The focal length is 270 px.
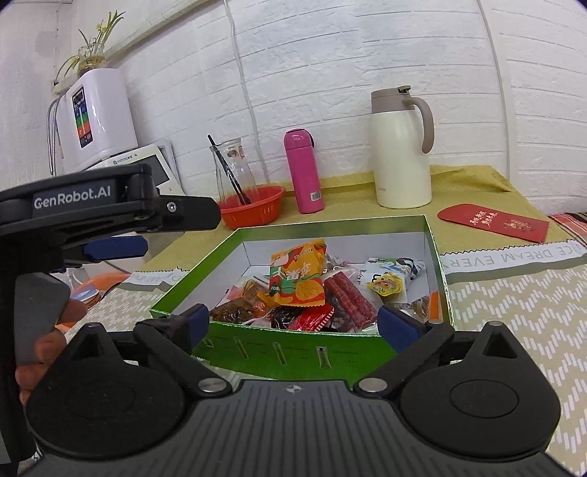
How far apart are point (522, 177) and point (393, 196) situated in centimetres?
40.7

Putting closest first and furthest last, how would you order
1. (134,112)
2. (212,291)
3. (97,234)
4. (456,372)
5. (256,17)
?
(456,372) < (97,234) < (212,291) < (256,17) < (134,112)

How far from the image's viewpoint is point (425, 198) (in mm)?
539

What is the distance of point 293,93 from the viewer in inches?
24.38

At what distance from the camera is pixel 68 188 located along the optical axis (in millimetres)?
74

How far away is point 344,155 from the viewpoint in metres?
0.657

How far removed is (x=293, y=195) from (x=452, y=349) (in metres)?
0.661

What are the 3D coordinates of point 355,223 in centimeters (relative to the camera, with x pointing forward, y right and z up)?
(35.2, 8.0, 1.9)

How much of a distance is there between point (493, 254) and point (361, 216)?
0.295 metres

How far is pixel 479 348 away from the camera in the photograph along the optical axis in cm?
6.4

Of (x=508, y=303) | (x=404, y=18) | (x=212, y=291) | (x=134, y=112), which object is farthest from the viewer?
(x=134, y=112)

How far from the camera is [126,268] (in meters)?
0.709

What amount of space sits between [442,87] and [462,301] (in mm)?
531

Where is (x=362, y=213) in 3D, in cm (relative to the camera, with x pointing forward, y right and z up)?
(57.9, 14.8, 5.2)

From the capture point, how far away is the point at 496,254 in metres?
0.306

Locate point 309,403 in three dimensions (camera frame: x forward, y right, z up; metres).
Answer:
(0.050, 0.003, -0.035)

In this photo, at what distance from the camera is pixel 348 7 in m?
0.480

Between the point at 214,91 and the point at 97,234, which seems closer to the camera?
the point at 97,234

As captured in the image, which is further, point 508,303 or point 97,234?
point 508,303

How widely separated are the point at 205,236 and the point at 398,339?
1.956 feet

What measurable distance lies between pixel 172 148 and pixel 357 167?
0.560 metres

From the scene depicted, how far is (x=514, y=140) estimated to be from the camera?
49.6 cm
